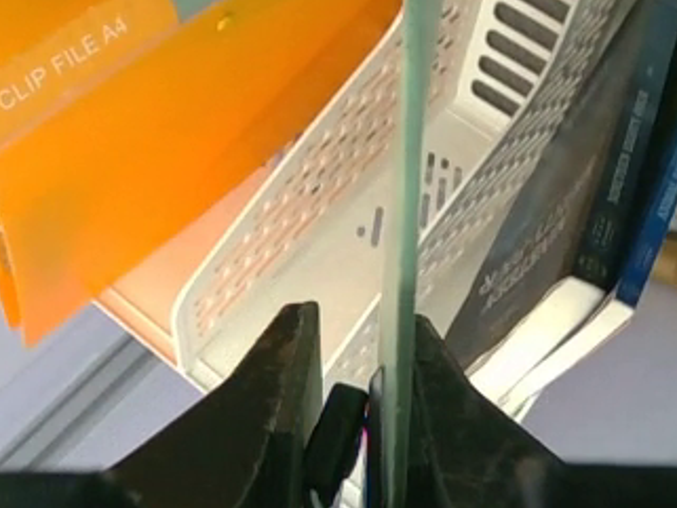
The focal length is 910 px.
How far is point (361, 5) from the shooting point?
18.99 inches

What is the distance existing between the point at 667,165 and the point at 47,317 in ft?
1.029

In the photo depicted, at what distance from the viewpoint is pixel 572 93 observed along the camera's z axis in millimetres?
469

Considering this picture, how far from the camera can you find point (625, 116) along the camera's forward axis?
37.8 centimetres

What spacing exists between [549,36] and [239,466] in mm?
495

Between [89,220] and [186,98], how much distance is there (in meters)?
0.074

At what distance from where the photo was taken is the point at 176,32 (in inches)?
13.43

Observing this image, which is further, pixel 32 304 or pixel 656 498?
pixel 32 304

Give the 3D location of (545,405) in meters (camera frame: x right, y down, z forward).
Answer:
(0.134, 0.098, 0.594)

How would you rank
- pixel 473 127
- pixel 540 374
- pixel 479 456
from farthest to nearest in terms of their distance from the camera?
pixel 473 127 → pixel 540 374 → pixel 479 456

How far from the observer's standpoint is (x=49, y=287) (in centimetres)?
44.3

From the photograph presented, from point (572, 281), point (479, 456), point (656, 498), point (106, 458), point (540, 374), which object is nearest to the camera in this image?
point (656, 498)

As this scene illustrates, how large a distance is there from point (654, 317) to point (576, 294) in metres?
0.302

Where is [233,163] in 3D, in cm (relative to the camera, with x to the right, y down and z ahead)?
(-6.0, -5.2, 52.2)

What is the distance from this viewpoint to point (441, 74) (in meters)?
0.592

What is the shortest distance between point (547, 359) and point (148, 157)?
19.7 centimetres

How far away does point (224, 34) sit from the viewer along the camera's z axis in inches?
14.90

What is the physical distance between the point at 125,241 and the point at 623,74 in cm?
26.2

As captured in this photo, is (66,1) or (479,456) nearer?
(479,456)

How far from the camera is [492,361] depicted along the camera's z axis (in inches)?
15.62

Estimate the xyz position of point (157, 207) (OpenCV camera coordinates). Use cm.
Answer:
(-9.5, -2.5, 48.1)

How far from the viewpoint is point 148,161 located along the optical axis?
421 millimetres

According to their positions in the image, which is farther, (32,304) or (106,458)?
(106,458)
